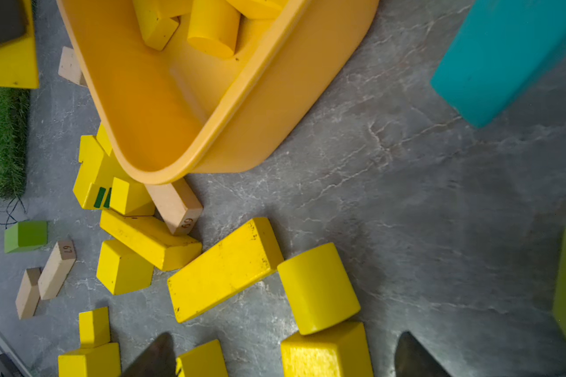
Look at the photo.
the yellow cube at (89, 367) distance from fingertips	9.4 inches
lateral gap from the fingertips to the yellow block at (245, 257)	0.8 inches to the left
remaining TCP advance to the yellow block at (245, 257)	2.8 inches
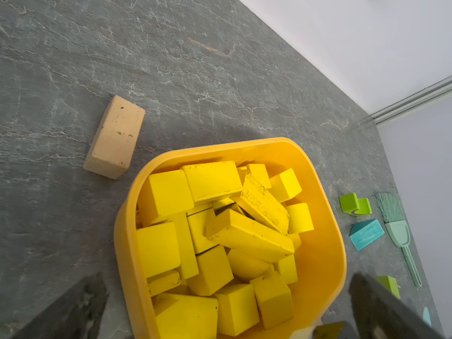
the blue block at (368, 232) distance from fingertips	17.4 inches
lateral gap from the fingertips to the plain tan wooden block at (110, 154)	3.4 inches to the left
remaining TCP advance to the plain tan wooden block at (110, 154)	4.6 inches
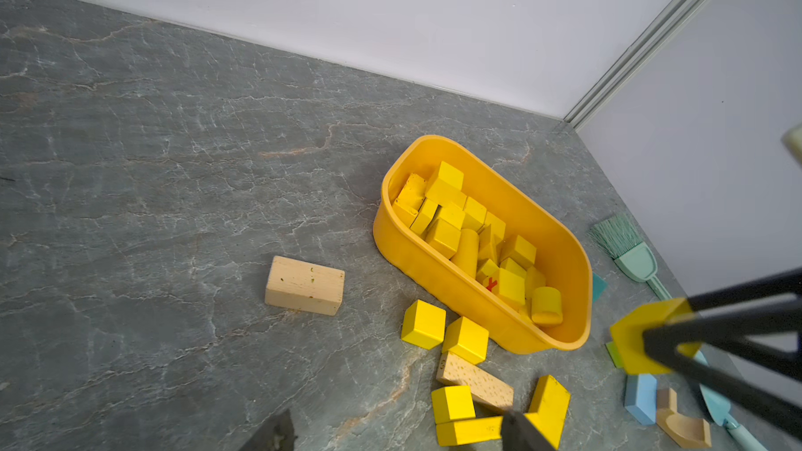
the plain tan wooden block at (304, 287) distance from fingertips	6.5 inches
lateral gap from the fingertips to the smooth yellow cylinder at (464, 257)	3.2 inches to the right
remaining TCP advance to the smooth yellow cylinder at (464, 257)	9.1 inches
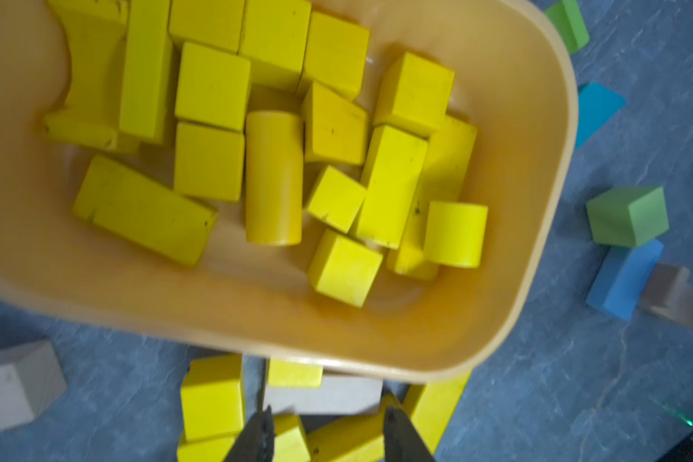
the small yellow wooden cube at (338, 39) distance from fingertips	6.1 inches
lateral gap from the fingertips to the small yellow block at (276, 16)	0.8 inches to the left
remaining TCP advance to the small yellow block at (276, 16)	4.3 inches
